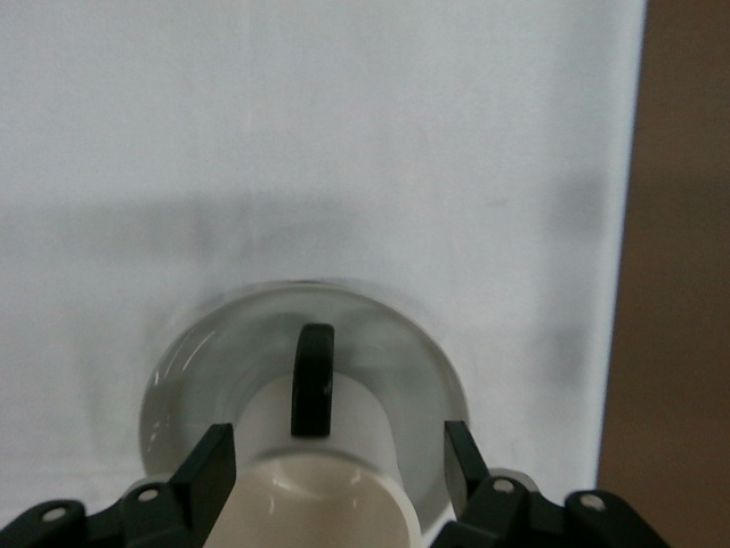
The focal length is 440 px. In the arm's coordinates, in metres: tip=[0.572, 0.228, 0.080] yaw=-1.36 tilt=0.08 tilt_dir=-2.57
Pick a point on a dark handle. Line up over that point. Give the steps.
Dark handle: pixel (313, 377)
Spot straight below the gripper: (342, 356)
Gap right in the image ≈ -0.011 m
Gap up in the image ≈ 0.012 m (as if seen from straight overhead; perspective puts the point's pixel below the landing spot)
Image right, in the arm's axes = (cos(yaw), sin(yaw)) = (cos(-1.36), sin(-1.36)) = (0.209, -0.978)
Image up, in the arm's axes = (-sin(yaw), cos(yaw)) = (0.978, 0.209)
Move = gap right × image right + gap up × image up = -0.011 × (0.209, -0.978) + 0.012 × (0.978, 0.209) = (0.009, 0.013) m
Target = tip + move = (0.572, 0.228) + (0.009, 0.013) = (0.581, 0.241) m
Distance to move = √(0.009² + 0.013²) = 0.016 m
Lined up before moving (within 0.02 m)? 0.016 < 0.02, so yes
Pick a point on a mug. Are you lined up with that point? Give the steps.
Mug: pixel (332, 485)
Spot straight below the gripper: (342, 356)
Gap right in the image ≈ -0.005 m
Gap up in the image ≈ -0.047 m
Image right, in the arm's axes = (cos(yaw), sin(yaw)) = (cos(-1.36), sin(-1.36)) = (0.209, -0.978)
Image up, in the arm's axes = (-sin(yaw), cos(yaw)) = (0.978, 0.209)
Move = gap right × image right + gap up × image up = -0.005 × (0.209, -0.978) + (-0.047) × (0.978, 0.209) = (-0.047, -0.005) m
Target = tip + move = (0.572, 0.228) + (-0.047, -0.005) = (0.525, 0.223) m
Distance to move = √((-0.047)² + (-0.005)²) = 0.047 m
Lined up (within 0.02 m)? 0.047 ≥ 0.02, so no
